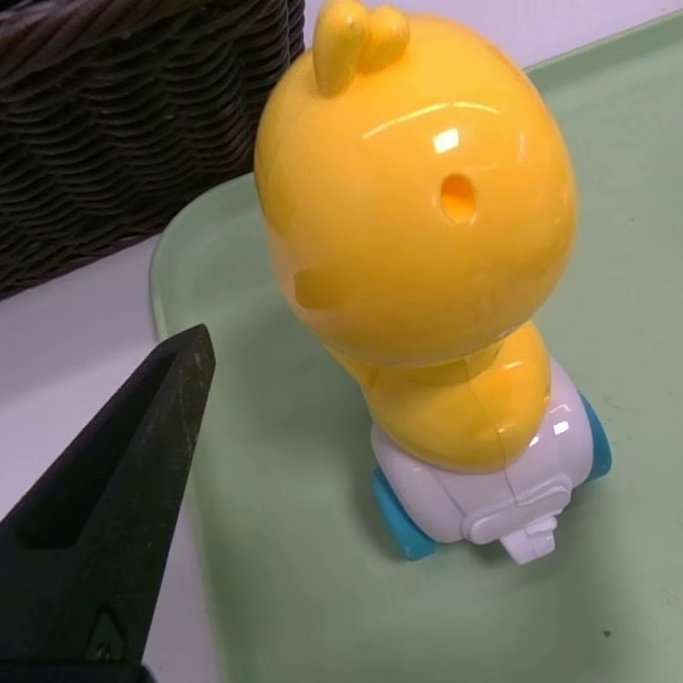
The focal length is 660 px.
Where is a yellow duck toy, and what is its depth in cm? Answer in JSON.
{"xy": [416, 188], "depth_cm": 8.4}
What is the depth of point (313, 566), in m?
0.175
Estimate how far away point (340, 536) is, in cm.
17.8
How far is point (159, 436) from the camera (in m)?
0.094
